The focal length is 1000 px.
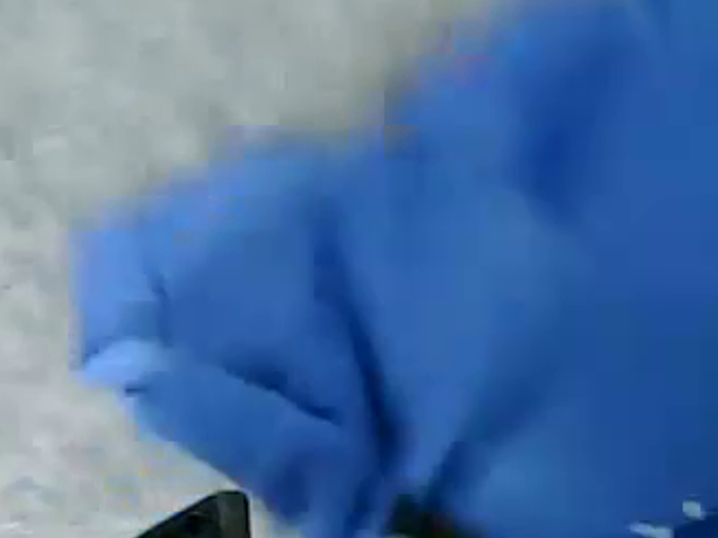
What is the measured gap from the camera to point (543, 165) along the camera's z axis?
17.3 cm

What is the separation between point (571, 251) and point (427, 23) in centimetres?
5.1

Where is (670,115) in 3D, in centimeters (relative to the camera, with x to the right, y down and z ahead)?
(5.1, -2.5, 17.3)

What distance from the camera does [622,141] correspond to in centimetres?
17.3

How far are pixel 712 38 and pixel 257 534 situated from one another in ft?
0.420

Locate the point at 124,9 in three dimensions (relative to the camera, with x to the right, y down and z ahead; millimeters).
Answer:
(-43, -47, 185)

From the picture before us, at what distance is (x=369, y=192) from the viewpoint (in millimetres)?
174

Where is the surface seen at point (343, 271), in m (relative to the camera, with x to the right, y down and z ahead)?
(-0.003, 0.000, 0.173)

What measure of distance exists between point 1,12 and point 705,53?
0.123m

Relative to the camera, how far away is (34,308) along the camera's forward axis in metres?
0.193

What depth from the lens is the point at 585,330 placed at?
0.174 m

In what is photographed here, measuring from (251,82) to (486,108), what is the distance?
0.045 metres

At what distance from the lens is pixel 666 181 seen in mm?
173

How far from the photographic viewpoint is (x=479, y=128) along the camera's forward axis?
0.571 feet

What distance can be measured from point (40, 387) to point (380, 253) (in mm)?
77

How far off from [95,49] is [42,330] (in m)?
0.055

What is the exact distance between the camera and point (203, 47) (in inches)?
7.36

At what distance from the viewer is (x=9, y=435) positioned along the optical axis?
0.651ft
